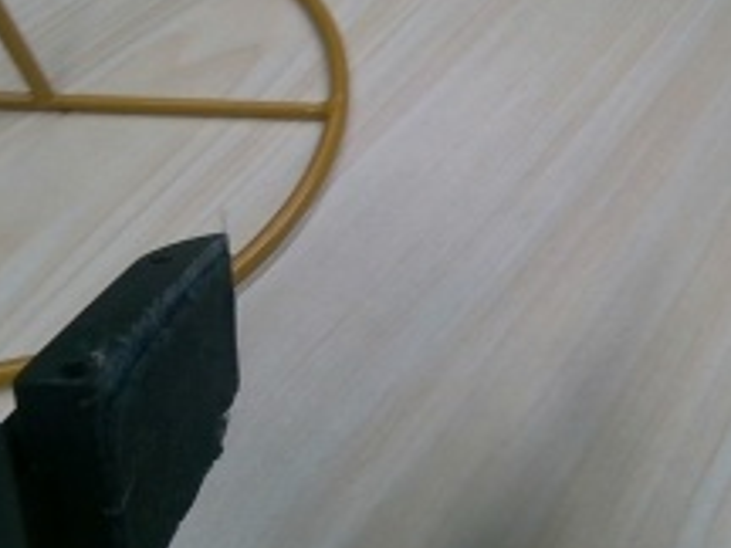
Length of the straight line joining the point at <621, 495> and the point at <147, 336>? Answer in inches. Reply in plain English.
distance from the point at <621, 495> to the point at <147, 336> is roughly 4.0 inches
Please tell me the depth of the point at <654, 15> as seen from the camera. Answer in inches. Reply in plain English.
The point at <654, 15> sits 8.1 inches from the camera.
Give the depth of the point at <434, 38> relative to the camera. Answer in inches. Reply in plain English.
The estimated depth of the point at <434, 38> from the camera is 8.1 inches.
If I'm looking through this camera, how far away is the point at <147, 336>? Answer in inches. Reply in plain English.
The point at <147, 336> has a depth from the camera of 3.0 inches.
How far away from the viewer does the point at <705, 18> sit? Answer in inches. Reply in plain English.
In camera coordinates, the point at <705, 18> has a depth of 8.0 inches.
